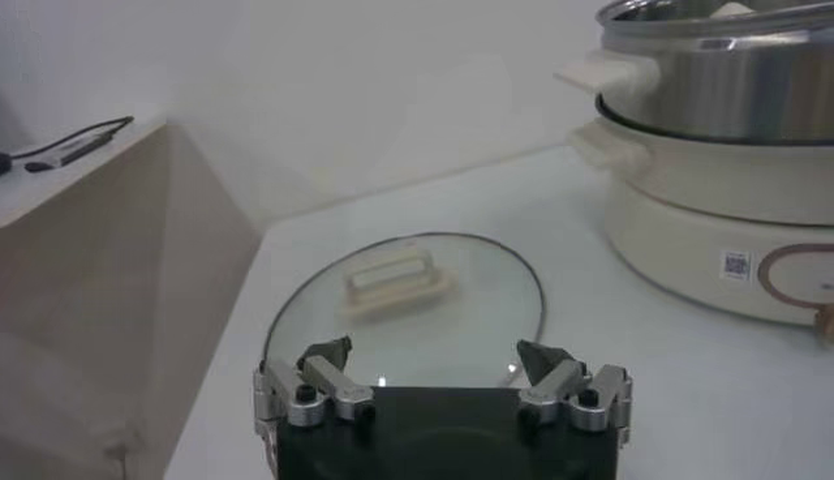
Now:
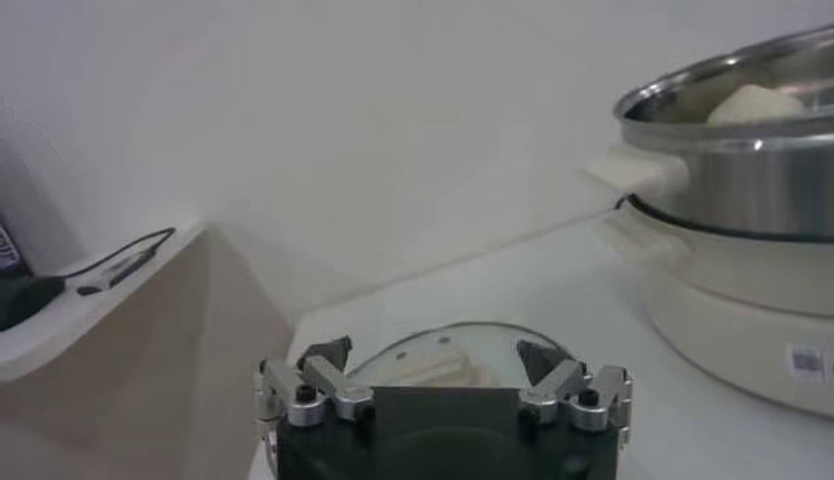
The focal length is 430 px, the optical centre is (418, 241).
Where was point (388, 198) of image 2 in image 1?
[362, 107]
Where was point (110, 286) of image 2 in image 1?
[62, 164]
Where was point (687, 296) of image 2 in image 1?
[643, 207]
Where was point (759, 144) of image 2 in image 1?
[732, 43]
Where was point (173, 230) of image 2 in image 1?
[131, 119]
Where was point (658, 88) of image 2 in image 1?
[643, 1]
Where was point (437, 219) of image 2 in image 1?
[410, 133]
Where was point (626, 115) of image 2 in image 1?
[609, 20]
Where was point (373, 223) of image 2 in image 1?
[345, 132]
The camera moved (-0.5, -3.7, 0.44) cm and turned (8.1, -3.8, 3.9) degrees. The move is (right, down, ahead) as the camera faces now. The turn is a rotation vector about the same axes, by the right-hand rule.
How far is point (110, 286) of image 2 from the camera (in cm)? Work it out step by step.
Same point in image 1: (62, 164)
Lens distortion: small
Without the rotation = (62, 164) rotated by (-8.1, 3.8, -3.9) degrees = (109, 250)
Disparity in y = 250 - 286 = -36 px
Pixels from centre = 250 - 241 = 9 px
Depth = (focal length * move down - pixels from centre * move ahead) / disparity = (430 * (-3.7) - 9 * 0.44) / (-36) = (-1591 - 3.96) / (-36) = -1594.96 / (-36) = 44.3 cm
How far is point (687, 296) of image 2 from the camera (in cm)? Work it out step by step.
Same point in image 1: (643, 207)
Lens distortion: small
Without the rotation = (643, 207) rotated by (-8.1, 3.8, -3.9) degrees = (679, 251)
Disparity in y = 251 - 296 = -45 px
Pixels from centre = 251 - 241 = 10 px
Depth = (focal length * move down - pixels from centre * move ahead) / disparity = (430 * (-3.7) - 10 * 0.44) / (-45) = (-1591 - 4.4) / (-45) = -1595.4 / (-45) = 35.5 cm
